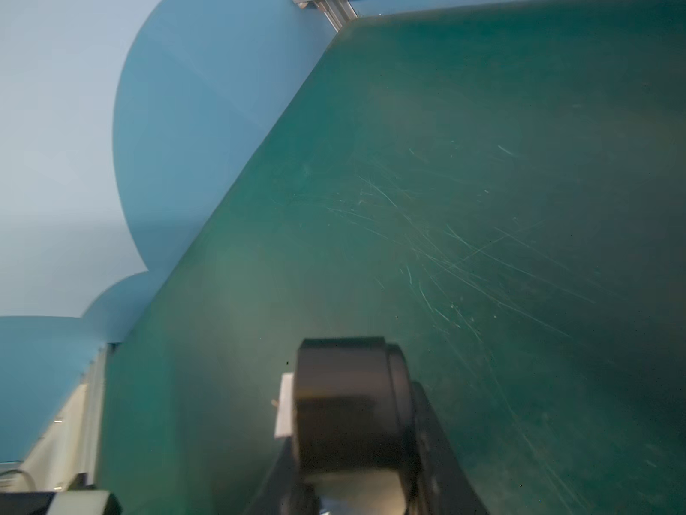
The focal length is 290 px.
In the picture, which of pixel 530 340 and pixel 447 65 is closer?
pixel 530 340

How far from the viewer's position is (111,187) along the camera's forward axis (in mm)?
469

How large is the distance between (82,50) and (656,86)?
1.970ft

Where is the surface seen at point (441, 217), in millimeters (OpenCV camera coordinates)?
(78, -30, 223)

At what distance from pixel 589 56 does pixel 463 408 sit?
0.800 feet

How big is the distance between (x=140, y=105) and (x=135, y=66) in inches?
1.95

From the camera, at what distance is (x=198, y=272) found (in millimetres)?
461

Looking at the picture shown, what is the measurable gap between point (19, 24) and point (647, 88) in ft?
2.058

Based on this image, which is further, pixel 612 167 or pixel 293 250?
pixel 293 250

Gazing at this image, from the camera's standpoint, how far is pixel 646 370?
129 mm

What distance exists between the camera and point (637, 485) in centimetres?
12.1

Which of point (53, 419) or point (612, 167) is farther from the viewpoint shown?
point (53, 419)

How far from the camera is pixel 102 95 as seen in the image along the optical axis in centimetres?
40.9

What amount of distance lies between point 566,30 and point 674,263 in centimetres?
18.9

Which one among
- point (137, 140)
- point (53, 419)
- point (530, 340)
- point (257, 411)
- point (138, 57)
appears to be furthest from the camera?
point (53, 419)

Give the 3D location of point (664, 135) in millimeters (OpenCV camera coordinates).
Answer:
(182, -64, 150)

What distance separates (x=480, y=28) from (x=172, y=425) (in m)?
0.520

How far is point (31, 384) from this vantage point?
0.569m

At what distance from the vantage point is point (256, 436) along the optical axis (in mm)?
264

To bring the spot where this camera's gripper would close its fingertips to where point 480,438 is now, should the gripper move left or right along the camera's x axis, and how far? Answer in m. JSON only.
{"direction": "right", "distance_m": 0.072}

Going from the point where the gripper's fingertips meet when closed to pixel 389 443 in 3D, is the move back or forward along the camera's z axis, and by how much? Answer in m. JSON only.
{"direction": "back", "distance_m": 0.038}

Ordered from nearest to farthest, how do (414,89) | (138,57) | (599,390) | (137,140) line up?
(599,390)
(414,89)
(138,57)
(137,140)

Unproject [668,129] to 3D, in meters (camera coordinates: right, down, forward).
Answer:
(0.185, -0.068, 0.150)

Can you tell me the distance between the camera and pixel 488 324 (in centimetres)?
17.7

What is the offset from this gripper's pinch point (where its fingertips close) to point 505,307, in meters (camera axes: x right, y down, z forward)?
(0.096, -0.016, 0.076)

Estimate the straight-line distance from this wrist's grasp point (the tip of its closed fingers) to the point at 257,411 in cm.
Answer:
21.1

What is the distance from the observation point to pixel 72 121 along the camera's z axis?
0.410 m
